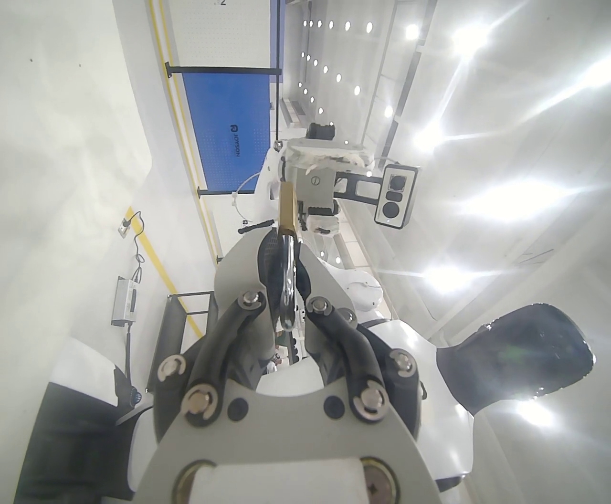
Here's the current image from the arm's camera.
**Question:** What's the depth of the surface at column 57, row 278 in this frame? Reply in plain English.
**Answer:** The range from the camera to the surface at column 57, row 278 is 26.0 centimetres.

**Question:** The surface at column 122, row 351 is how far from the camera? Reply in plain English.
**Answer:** Along the camera's viewing axis, the surface at column 122, row 351 is 132.5 centimetres out.

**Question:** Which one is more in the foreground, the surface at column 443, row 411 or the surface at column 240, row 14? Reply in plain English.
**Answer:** Of the surface at column 443, row 411 and the surface at column 240, row 14, nearest the camera position is the surface at column 443, row 411.

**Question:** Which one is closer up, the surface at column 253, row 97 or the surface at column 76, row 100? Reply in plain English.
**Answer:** Between the surface at column 253, row 97 and the surface at column 76, row 100, the one that comes first in depth is the surface at column 76, row 100.

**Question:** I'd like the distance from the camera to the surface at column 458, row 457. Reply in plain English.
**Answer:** Seen from the camera, the surface at column 458, row 457 lies at a depth of 34.8 centimetres.

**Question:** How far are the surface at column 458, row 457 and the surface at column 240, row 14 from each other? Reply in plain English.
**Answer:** The estimated distance from the surface at column 240, row 14 to the surface at column 458, row 457 is 315.0 centimetres.

